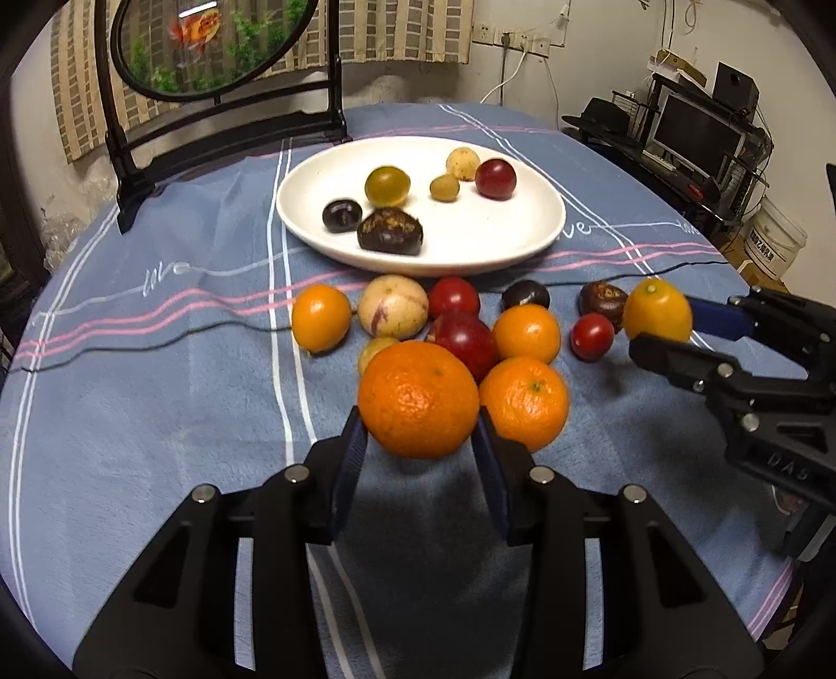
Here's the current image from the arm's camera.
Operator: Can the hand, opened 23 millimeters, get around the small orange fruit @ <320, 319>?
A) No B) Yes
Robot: A
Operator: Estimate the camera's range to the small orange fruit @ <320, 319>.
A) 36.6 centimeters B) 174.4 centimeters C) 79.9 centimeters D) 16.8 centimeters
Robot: D
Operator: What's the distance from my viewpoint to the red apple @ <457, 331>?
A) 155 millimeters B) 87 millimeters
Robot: A
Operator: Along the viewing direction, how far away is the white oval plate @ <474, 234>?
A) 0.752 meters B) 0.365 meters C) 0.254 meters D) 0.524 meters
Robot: C
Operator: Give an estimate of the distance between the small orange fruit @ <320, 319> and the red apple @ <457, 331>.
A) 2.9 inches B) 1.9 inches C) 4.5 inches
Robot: A
